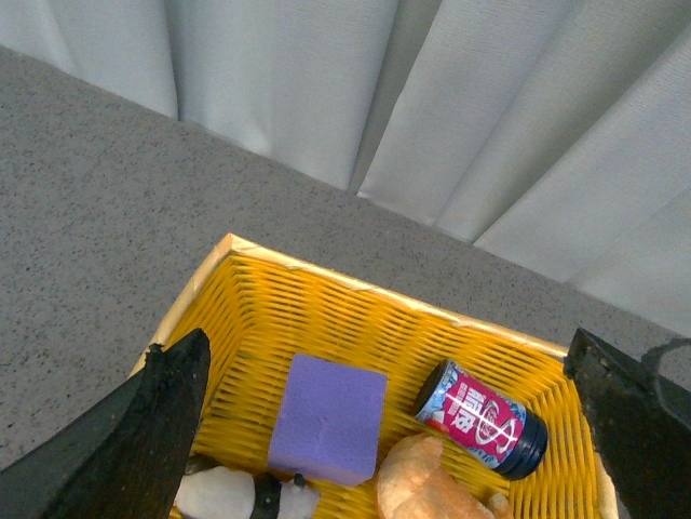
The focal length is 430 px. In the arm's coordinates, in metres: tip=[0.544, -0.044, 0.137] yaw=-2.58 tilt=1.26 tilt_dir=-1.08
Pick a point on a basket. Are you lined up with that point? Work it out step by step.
Basket: pixel (265, 305)
Where the gripper would land if it went straight down: (285, 512)
Error right in the picture ≈ -0.028 m
Error up in the picture ≈ 0.134 m
Picture right, in the arm's axes = (cos(yaw), sin(yaw)) = (cos(-2.58), sin(-2.58)) = (-0.846, -0.533)
Picture up, in the arm's axes = (-sin(yaw), cos(yaw)) = (0.533, -0.846)
Move = error right * picture right + error up * picture up = -0.028 * (-0.846, -0.533) + 0.134 * (0.533, -0.846) = (0.095, -0.098) m
New position = tip + move = (0.544, -0.044) + (0.095, -0.098) = (0.639, -0.142) m
Length of the move = sqrt(0.095^2 + (-0.098)^2) = 0.136 m
Lined up (within 0.02 m)? 0.136 >= 0.02, so no
